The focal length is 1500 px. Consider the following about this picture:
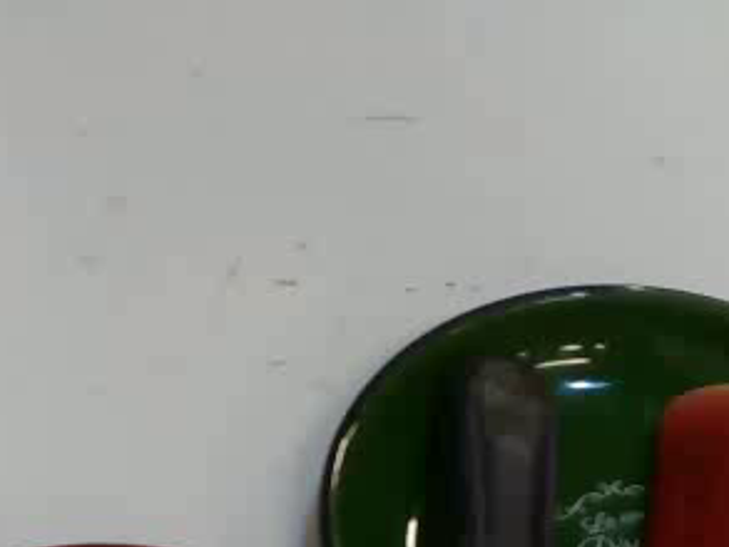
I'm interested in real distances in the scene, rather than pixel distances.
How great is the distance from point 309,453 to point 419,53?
27.4 centimetres

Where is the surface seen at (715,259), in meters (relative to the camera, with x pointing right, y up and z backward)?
(0.154, 0.005, -0.679)

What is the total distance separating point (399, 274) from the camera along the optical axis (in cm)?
67.9

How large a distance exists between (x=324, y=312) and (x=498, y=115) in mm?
158

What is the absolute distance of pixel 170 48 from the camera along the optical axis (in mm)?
810

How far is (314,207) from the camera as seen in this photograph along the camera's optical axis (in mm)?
713

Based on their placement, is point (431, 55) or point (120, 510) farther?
point (431, 55)

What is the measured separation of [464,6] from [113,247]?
0.822 feet

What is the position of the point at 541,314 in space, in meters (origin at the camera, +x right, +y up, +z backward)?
(0.072, -0.017, -0.621)

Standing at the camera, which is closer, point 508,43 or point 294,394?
point 294,394

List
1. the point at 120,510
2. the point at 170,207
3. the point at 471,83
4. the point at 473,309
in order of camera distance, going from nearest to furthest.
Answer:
the point at 120,510
the point at 473,309
the point at 170,207
the point at 471,83

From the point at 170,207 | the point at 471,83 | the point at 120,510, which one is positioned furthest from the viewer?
the point at 471,83

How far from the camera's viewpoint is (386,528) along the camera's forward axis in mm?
561

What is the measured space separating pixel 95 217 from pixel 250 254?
0.263 ft

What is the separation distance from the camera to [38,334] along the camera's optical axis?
0.658 m

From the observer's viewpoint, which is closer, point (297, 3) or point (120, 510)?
point (120, 510)

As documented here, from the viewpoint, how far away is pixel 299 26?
82.1cm

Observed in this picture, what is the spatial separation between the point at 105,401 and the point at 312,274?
0.114m

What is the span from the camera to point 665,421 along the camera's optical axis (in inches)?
23.46

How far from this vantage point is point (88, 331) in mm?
658

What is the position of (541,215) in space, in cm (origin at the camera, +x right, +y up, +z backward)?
(8.1, 2.7, -70.4)

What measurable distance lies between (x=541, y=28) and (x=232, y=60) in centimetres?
16.2

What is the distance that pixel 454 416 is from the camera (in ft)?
1.836
